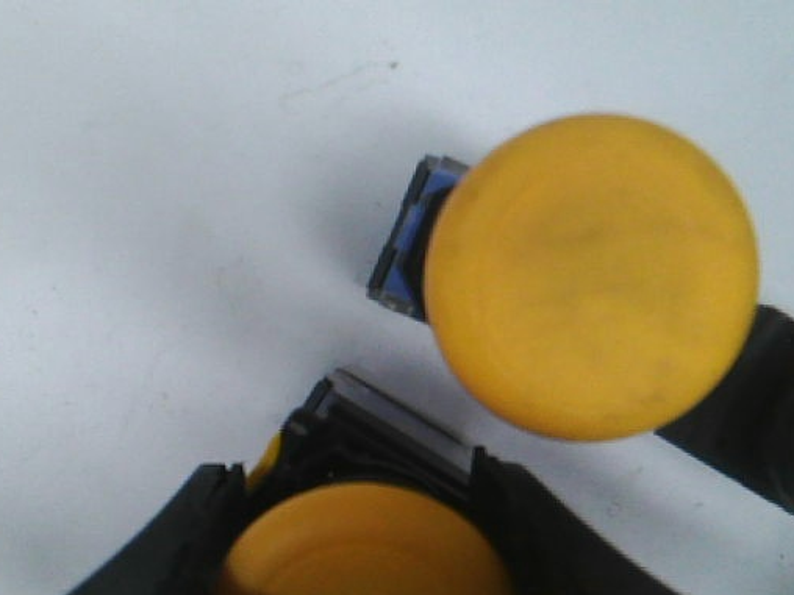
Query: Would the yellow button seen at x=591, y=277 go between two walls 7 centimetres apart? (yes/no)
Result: yes
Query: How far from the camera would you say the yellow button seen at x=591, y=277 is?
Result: 8.6 centimetres
